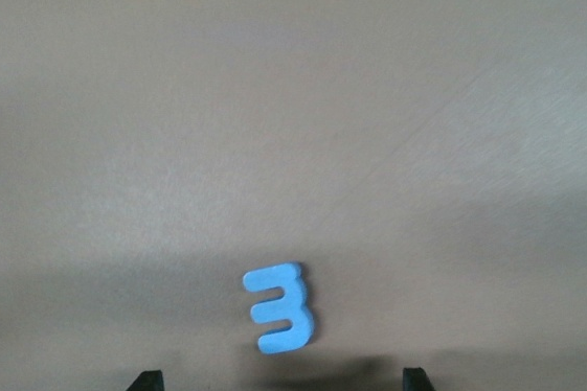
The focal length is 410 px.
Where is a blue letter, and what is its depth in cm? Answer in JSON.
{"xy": [281, 309], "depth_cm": 17.7}
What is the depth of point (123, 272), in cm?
19.5
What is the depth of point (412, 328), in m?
0.171
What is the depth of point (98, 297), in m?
0.199
